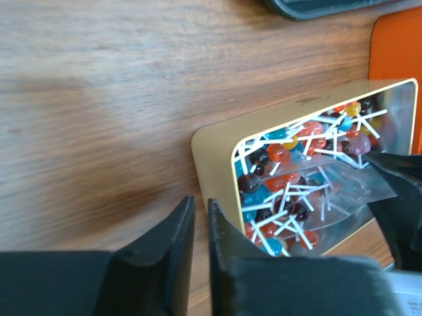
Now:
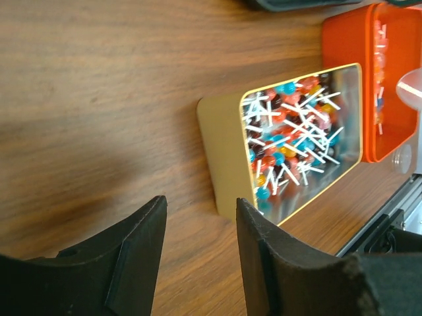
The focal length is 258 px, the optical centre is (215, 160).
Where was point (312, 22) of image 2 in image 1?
[361, 22]
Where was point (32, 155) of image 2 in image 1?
out of view
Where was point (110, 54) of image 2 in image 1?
[82, 85]
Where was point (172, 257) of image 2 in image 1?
hidden
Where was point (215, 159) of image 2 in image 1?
hidden
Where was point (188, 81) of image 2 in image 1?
[183, 109]
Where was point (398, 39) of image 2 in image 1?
out of view
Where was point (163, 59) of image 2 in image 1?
[152, 86]
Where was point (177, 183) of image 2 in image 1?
hidden
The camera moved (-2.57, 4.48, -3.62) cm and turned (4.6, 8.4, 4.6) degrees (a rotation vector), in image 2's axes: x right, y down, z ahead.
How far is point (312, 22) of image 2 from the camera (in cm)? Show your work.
Same point in image 1: (361, 22)
Lens distortion: small
Without the rotation = (361, 22) rotated by (-4.6, -8.4, -4.6) degrees = (301, 47)
Parallax in y = 47 - 22 = 25 px
Pixels from centre = 47 - 160 = -113 px
Depth = (focal length × move down - pixels from centre × move ahead) / parallax = (258 × 4.48 - (-113) × (-3.62)) / 25 = (1155.84 - 409.06) / 25 = 746.78 / 25 = 29.9 cm
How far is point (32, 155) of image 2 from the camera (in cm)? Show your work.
Same point in image 1: out of view, so can't triangulate
Depth ≈ 14.3 cm
